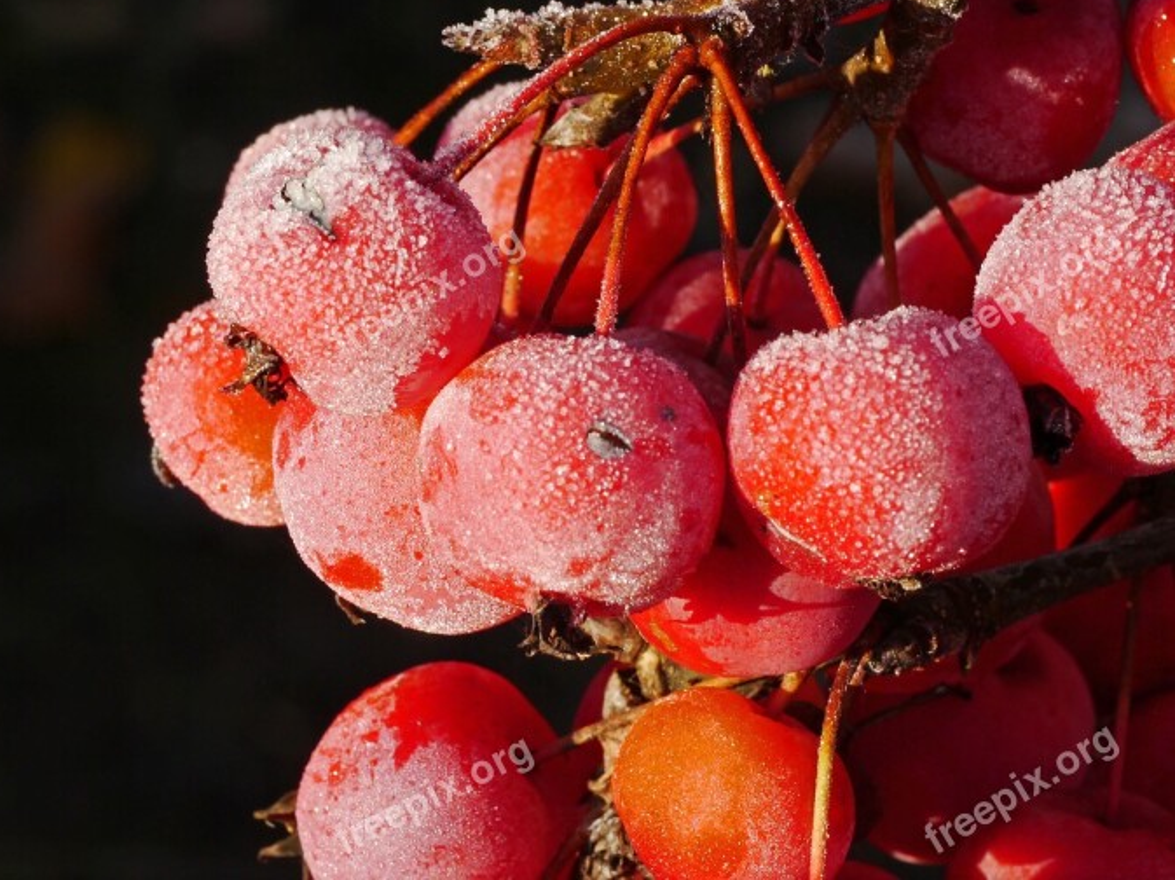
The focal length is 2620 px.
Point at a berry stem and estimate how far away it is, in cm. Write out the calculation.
Position in the image: (629, 184)
Endpoints: (594, 327), (681, 48)
Apparent size = sqrt((681 - 594)^2 + (327 - 48)^2) = 292 px
Actual size: about 2.0 cm
Distance = focal length * actual size / apparent size = 2620 * 2.0 / 292 = 17.9 cm
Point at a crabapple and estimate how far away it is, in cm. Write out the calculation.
Position in the image: (879, 447)
Endpoints: (728, 440), (1029, 454)
Apparent size = sqrt((1029 - 728)^2 + (454 - 440)^2) = 301 px
Actual size: about 1.9 cm
Distance = focal length * actual size / apparent size = 2620 * 1.9 / 301 = 16.5 cm
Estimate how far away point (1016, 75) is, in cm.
21.2
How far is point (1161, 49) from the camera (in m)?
0.212
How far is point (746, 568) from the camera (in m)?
0.182
